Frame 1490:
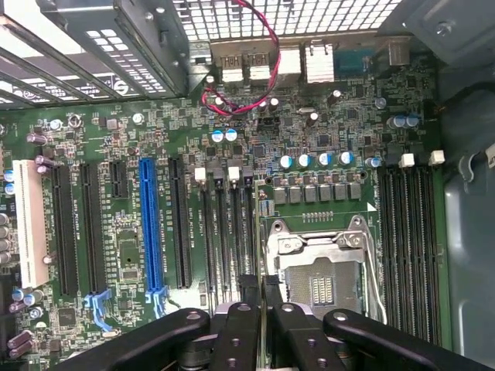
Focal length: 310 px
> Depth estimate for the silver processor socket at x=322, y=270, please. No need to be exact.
213 mm
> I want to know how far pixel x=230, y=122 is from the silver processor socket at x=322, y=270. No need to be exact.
123 mm
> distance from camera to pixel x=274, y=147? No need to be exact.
215 mm
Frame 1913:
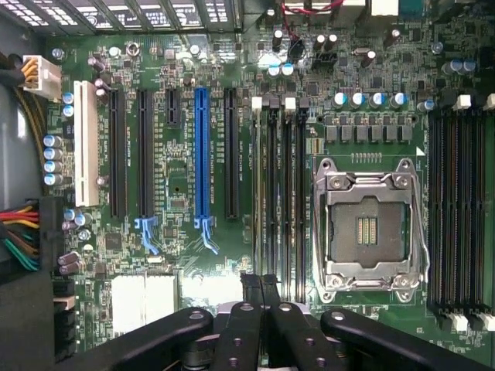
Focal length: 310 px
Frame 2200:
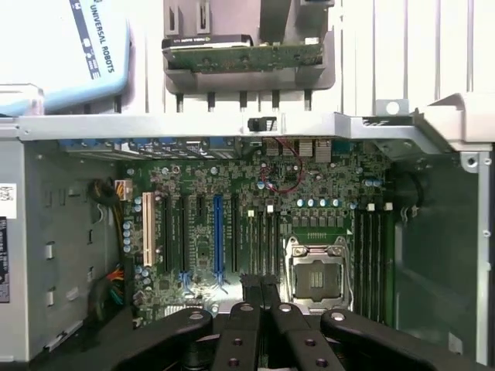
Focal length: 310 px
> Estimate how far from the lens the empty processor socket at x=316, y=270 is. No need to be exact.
361 mm
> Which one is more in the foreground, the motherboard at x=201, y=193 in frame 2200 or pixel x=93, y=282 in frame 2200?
Pixel x=93, y=282 in frame 2200
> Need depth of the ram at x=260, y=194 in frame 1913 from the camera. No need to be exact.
218 mm
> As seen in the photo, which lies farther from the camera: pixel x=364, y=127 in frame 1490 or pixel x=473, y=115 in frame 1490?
Pixel x=364, y=127 in frame 1490
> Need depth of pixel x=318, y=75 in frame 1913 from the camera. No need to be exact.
217 mm
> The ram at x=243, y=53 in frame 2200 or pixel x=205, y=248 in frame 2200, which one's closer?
The ram at x=243, y=53 in frame 2200
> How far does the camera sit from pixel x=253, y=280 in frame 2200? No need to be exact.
144 mm
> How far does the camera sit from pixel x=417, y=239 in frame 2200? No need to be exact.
313 mm
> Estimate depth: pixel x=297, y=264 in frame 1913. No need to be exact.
218 mm
